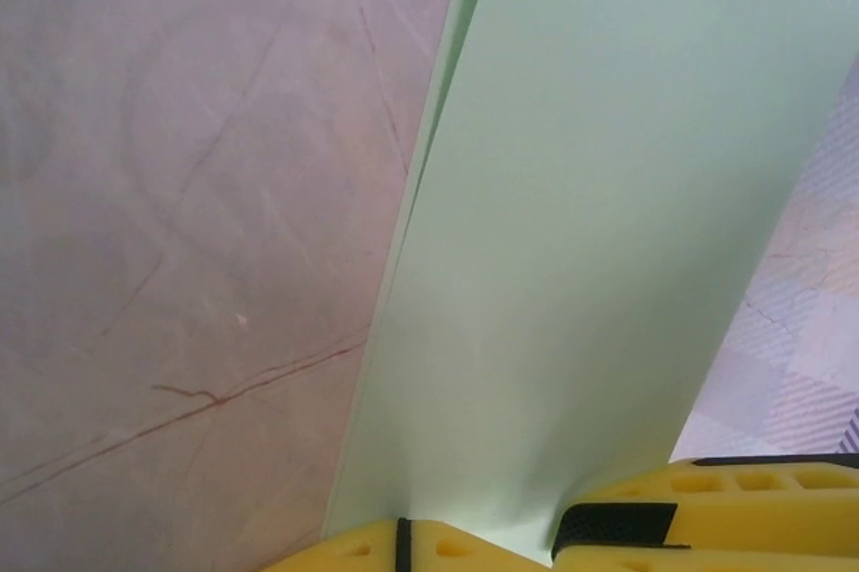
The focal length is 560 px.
In this camera frame, the fingers aim at the paper at x=622, y=144 once they move up.
Measured left/right from the fingertips, the paper at x=622, y=144 sits 36 millimetres right.
Counting only the direction the gripper points, the paper at x=622, y=144 is ahead of the jaw tips by 27 millimetres.
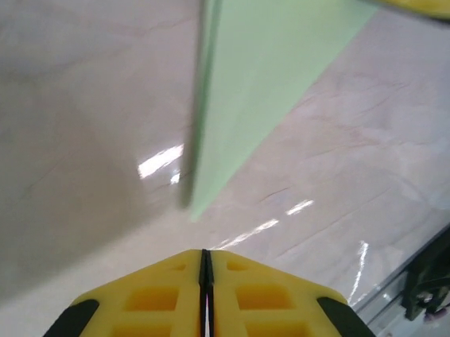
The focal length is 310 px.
In this camera frame, the fingers aim at the green sheet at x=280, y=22 once they move up.
Measured left/right from the fingertips, the green sheet sits 27 millimetres right.
Counting only the direction the gripper points, the green sheet is ahead of the jaw tips by 55 millimetres.
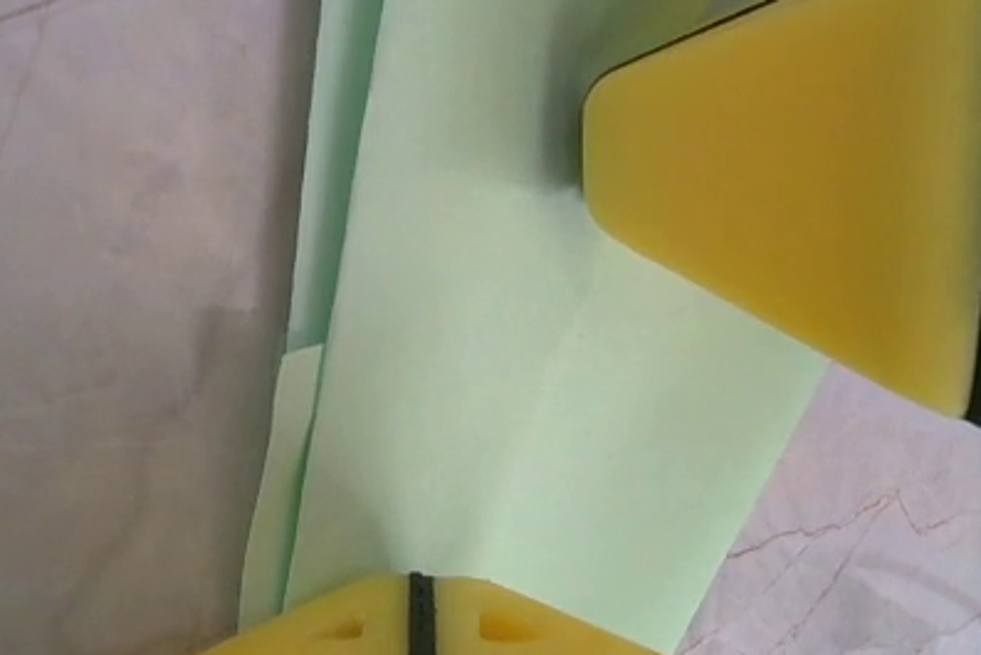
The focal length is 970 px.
In this camera frame, the fingers aim at the paper at x=547, y=421 once they move up.
Measured left/right from the fingertips, the paper at x=547, y=421 sits 14 millimetres right.
Counting only the direction the gripper points, the paper at x=547, y=421 is ahead of the jaw tips by 20 millimetres.
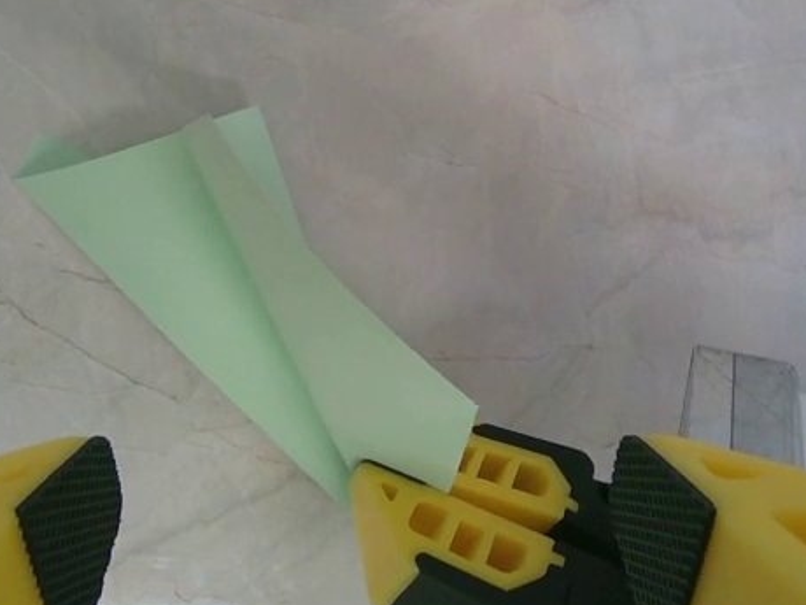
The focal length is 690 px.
Measured left/right from the fingertips, the green sheet at x=183, y=216 sits 56 millimetres left.
Counting only the direction the gripper points, the green sheet at x=183, y=216 is ahead of the jaw tips by 127 millimetres.
